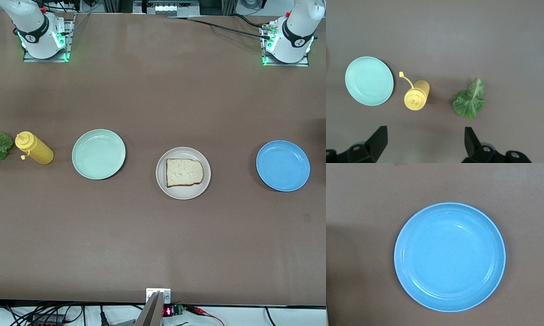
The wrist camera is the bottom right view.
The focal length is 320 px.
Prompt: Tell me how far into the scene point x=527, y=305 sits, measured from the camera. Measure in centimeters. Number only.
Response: 60.4

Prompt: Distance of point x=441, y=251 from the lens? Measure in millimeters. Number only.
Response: 588

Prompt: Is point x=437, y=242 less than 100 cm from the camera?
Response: Yes.

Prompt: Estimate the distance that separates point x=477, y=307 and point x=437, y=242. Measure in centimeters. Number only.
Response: 14.6

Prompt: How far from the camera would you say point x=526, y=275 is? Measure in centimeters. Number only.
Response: 59.8

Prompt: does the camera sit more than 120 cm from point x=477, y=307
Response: No.

